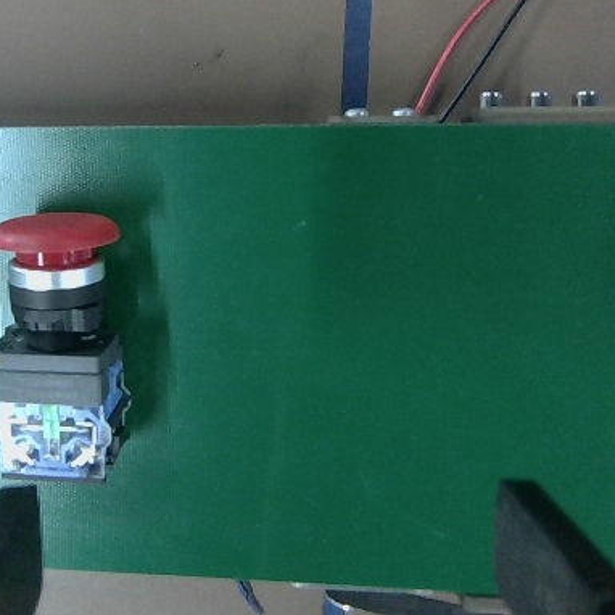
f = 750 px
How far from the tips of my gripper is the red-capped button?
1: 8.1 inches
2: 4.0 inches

2

